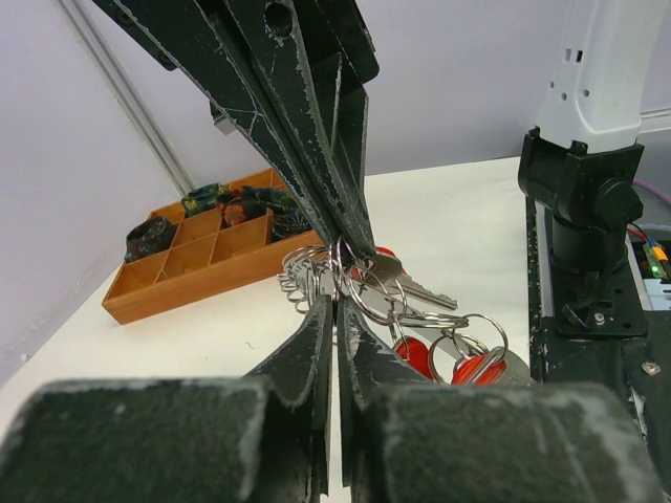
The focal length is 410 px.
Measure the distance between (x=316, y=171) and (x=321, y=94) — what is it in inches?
1.51

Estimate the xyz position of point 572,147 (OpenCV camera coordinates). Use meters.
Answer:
(0.179, -0.080, 0.314)

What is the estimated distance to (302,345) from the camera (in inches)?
3.83

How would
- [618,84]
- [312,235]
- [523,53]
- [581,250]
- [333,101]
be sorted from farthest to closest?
[523,53] > [312,235] > [581,250] > [618,84] > [333,101]

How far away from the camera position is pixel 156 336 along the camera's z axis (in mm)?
564

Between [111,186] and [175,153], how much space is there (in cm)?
16.4

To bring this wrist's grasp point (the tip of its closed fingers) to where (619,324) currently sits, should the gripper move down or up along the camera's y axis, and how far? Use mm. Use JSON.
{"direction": "down", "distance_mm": 44}

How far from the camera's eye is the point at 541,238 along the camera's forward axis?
1.546 ft

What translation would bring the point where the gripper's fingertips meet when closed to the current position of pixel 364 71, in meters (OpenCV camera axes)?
(0.012, -0.096, 0.025)

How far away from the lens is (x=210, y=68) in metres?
0.123

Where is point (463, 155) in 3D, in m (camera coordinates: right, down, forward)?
(0.214, -0.167, 0.716)

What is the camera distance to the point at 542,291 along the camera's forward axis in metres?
0.413

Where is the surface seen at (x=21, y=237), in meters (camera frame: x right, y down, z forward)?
(-0.511, -0.021, 0.644)

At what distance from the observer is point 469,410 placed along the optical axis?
0.105 ft

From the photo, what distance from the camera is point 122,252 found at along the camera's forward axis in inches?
31.68

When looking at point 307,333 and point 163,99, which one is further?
point 163,99

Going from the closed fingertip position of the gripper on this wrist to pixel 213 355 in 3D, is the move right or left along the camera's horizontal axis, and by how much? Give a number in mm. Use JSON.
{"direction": "left", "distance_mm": 155}

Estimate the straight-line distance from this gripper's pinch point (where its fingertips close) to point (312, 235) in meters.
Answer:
0.403

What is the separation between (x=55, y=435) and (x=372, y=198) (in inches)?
25.25

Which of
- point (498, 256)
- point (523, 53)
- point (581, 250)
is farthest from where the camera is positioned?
point (523, 53)

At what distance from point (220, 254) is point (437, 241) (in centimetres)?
32.0

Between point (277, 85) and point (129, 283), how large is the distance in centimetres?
61.7

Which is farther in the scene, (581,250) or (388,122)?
(388,122)

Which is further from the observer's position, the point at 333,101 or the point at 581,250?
the point at 581,250

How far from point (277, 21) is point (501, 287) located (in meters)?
0.387

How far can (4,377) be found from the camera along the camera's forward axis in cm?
60.3

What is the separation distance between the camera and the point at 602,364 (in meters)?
0.336
